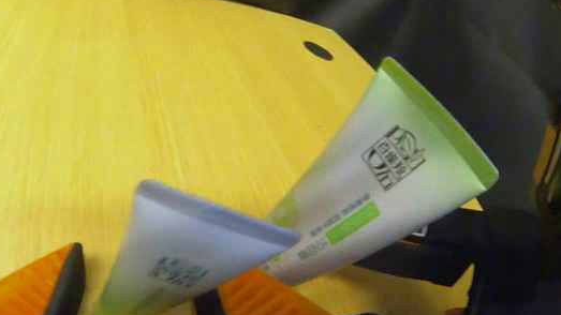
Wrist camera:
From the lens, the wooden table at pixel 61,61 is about 229 mm away.
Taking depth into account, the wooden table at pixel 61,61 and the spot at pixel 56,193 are 147 mm apart.
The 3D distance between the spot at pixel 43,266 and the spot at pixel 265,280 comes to 86 mm.
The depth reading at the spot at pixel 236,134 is 280 mm.
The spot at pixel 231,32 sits 428 mm from the camera.
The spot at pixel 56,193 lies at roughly 160 mm from the camera.
